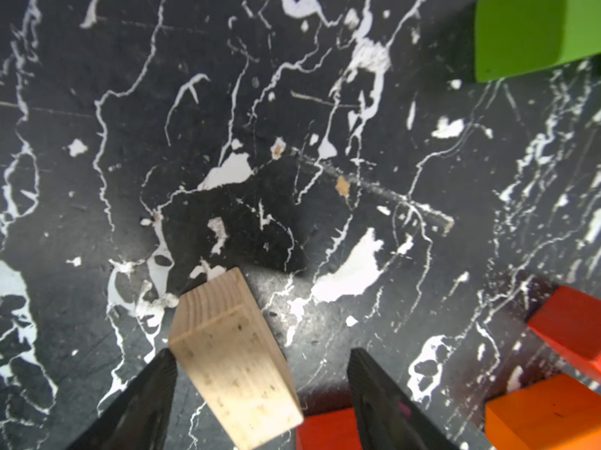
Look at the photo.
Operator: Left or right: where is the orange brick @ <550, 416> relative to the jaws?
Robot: Confirmed: right.
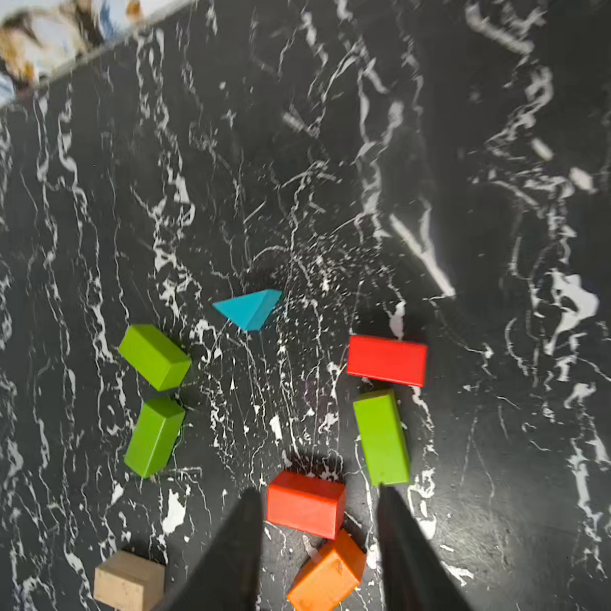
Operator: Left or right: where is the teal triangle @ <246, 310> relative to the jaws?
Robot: Confirmed: left.
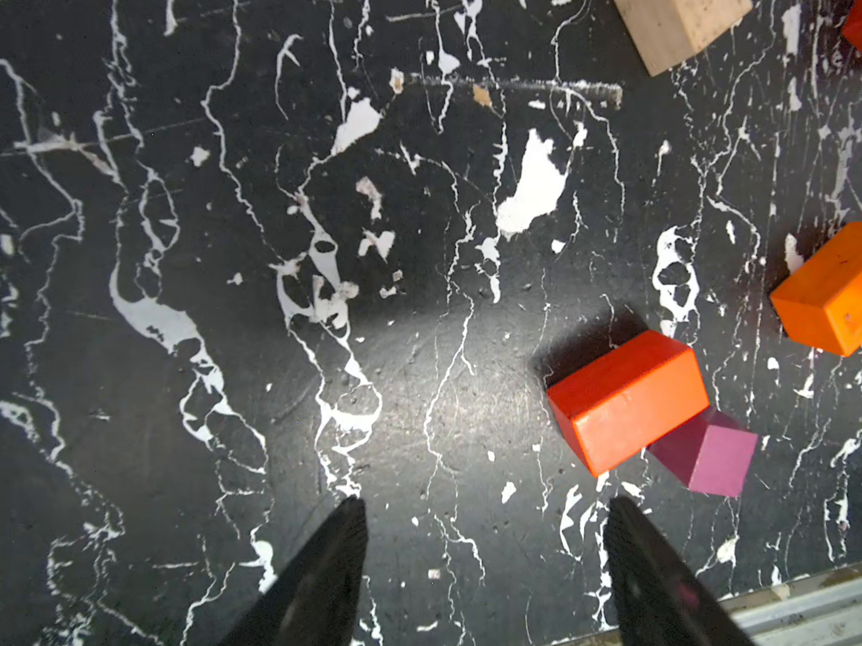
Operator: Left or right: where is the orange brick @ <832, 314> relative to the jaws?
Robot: Confirmed: right.
